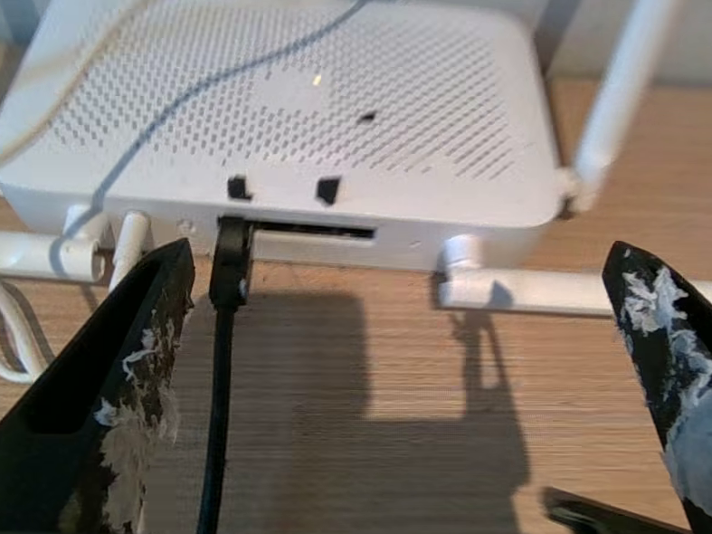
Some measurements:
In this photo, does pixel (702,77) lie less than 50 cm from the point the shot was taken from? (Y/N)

Y

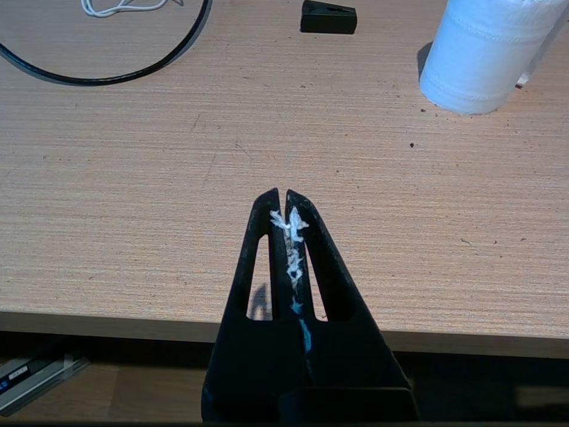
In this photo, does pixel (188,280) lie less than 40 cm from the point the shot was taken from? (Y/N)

Y

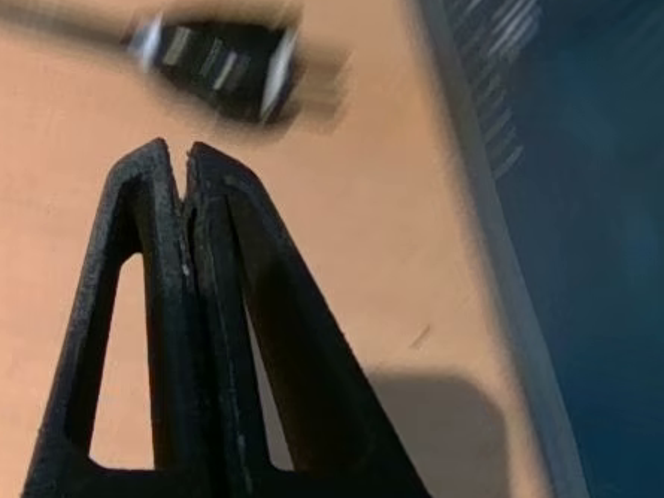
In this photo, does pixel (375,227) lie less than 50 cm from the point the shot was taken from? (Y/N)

Y

